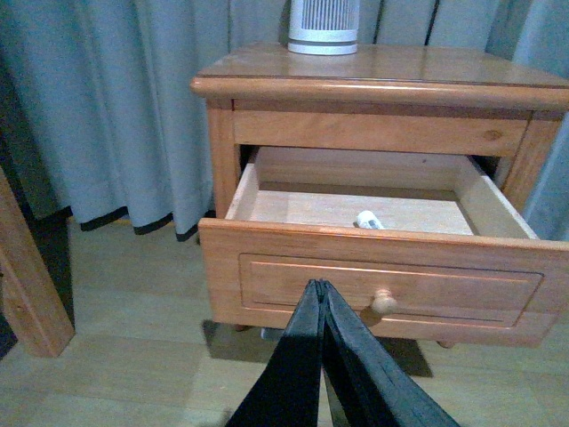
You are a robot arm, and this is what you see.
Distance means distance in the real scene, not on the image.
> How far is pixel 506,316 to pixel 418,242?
13.7 cm.
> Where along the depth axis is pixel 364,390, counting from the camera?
6.2 cm.
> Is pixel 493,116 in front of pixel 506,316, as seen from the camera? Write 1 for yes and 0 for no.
0
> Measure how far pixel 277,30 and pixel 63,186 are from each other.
71.0 cm.
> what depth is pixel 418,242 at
32.6 cm.
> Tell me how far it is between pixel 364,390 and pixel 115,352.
73.2 cm.
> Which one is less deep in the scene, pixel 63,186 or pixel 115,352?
Pixel 115,352.
